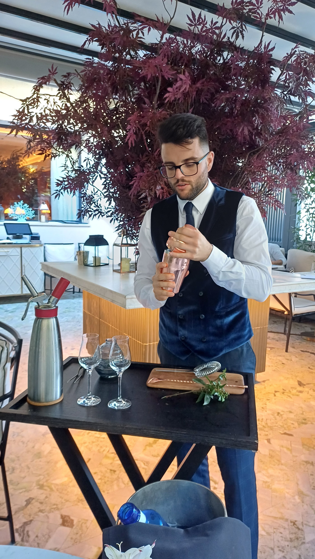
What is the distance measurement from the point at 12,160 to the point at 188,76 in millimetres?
5913

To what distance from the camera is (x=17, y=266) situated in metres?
6.26

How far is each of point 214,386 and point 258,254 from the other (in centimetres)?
51

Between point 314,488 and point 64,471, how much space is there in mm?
1374

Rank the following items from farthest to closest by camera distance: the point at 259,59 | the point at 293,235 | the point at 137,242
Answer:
the point at 293,235 > the point at 137,242 > the point at 259,59

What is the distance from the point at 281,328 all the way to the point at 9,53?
4.62 meters

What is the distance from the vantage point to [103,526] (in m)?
1.22

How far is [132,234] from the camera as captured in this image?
2668mm

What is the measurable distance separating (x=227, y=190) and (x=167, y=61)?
3.56 ft

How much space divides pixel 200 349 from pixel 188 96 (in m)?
1.47

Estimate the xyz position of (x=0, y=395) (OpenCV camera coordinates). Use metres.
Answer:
(-0.63, 0.47, 1.60)

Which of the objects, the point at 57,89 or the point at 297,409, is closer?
the point at 297,409

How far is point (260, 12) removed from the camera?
7.12ft

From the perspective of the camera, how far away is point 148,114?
211 cm

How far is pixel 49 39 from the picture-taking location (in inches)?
153

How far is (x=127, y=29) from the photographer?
2146 millimetres

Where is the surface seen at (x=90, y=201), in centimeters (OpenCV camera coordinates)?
(-48, -56, 285)

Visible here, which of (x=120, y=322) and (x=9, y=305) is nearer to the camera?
(x=120, y=322)

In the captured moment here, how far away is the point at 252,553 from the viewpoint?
1467 millimetres

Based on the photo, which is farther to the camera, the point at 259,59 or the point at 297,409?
the point at 297,409

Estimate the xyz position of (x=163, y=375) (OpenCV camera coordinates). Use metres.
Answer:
(0.02, 0.32, 1.33)

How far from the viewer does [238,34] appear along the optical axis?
7.93ft

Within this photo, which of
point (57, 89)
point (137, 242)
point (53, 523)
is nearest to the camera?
point (53, 523)
